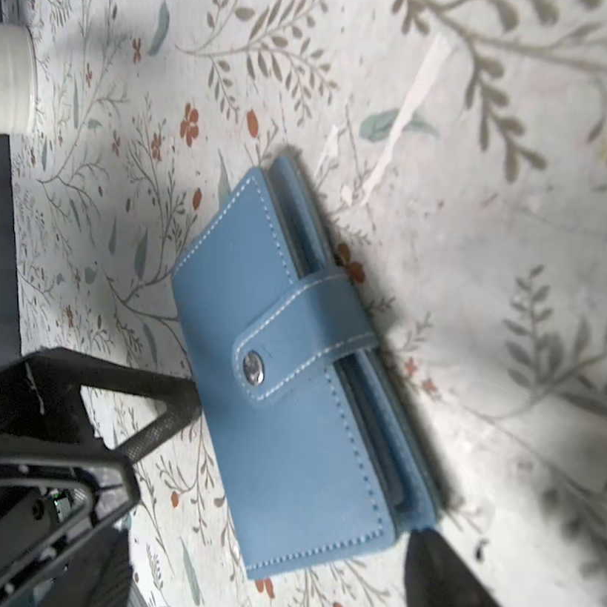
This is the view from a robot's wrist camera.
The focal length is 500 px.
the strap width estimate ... 0.021 meters.
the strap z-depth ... 0.126 meters.
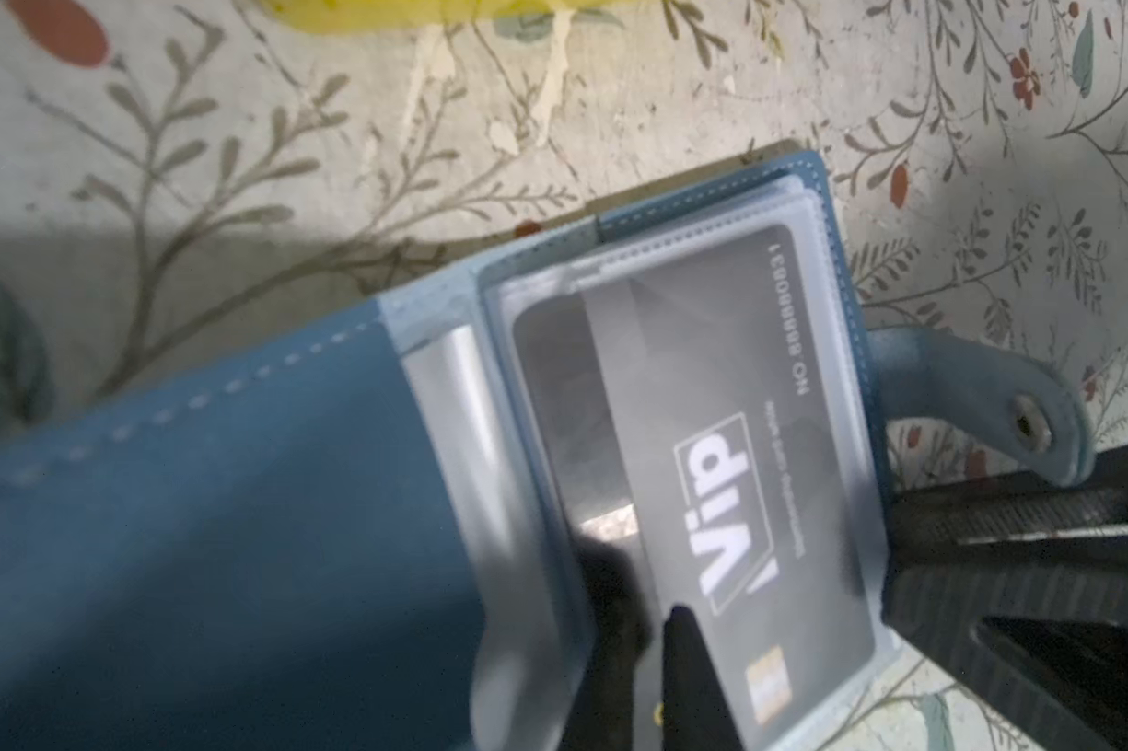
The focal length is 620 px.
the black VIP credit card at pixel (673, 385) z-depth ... 0.096 meters.
